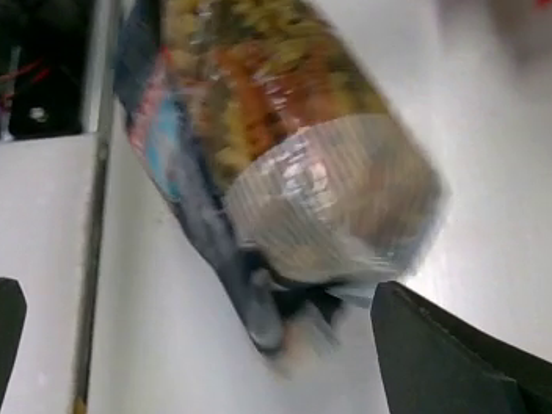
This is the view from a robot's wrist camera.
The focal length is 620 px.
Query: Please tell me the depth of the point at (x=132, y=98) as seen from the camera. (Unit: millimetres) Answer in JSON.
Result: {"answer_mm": 266}
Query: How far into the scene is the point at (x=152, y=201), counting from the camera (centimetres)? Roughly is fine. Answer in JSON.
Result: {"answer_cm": 47}
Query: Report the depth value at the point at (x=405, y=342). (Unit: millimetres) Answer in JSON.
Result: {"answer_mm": 126}
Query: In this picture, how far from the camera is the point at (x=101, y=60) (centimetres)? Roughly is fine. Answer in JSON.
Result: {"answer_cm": 51}
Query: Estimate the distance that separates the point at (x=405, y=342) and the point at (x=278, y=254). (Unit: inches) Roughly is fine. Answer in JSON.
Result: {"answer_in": 3}
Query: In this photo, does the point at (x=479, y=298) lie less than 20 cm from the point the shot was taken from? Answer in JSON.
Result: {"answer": false}
